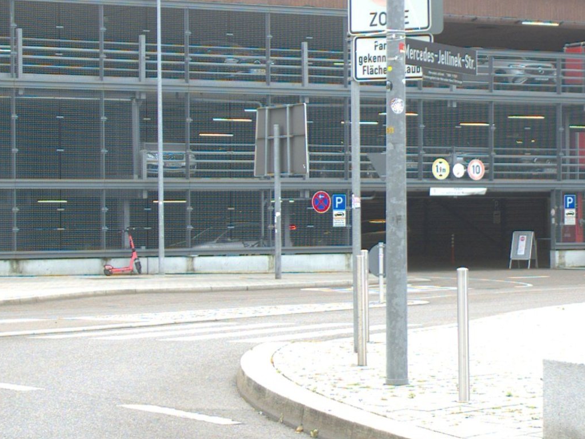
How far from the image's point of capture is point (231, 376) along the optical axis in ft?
58.1

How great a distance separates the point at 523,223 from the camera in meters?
71.4

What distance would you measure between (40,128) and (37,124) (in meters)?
0.19

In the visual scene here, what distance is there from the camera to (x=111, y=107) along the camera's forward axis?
178 feet

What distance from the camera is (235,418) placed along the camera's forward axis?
566 inches

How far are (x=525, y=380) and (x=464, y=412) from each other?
7.75ft

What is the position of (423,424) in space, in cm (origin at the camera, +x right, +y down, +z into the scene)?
(83, 130, 1250)

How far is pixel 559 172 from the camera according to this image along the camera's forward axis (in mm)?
58707

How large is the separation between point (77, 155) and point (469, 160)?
11364mm

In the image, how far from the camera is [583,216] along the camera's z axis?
58.8 meters

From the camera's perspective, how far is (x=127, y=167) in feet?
175

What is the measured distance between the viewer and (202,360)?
1943 centimetres

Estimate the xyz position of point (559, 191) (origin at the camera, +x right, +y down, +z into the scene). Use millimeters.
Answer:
(8122, -848, 59835)

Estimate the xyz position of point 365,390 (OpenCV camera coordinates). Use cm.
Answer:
(54, 127, 1462)

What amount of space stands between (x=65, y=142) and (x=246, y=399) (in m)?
41.9

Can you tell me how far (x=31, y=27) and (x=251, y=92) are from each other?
35.7 feet

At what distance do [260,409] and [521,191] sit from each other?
4468 cm

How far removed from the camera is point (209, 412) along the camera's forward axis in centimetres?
1474
